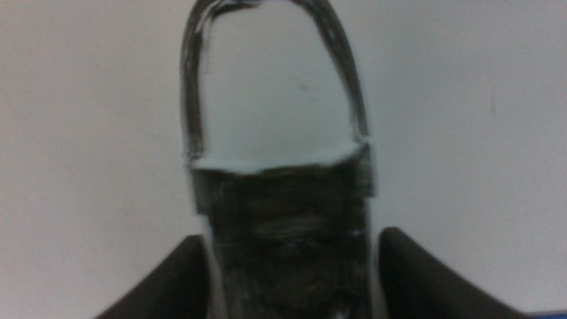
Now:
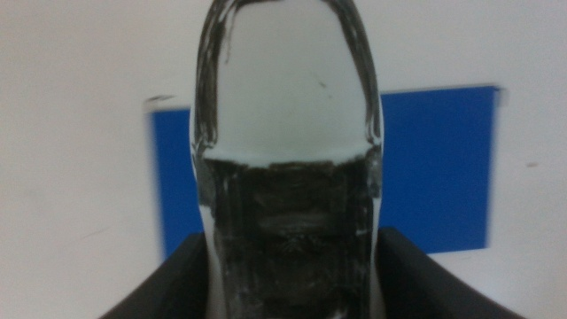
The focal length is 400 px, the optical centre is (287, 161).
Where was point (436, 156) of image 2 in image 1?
out of view
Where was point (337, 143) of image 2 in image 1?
moved
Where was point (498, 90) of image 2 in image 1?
out of view
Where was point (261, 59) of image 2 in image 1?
moved
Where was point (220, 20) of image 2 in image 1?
moved
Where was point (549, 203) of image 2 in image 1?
out of view
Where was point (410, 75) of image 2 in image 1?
out of view
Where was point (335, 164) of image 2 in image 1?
moved
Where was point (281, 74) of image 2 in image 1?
moved
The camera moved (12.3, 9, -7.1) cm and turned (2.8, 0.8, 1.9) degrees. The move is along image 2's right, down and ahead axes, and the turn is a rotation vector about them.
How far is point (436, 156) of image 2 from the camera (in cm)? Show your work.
Match in image 1: out of view, so can't triangulate
Depth by eye ~ 23.1 cm
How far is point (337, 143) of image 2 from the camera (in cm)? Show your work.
Match in image 1: it moved, so can't triangulate
Depth by eye ~ 9.7 cm
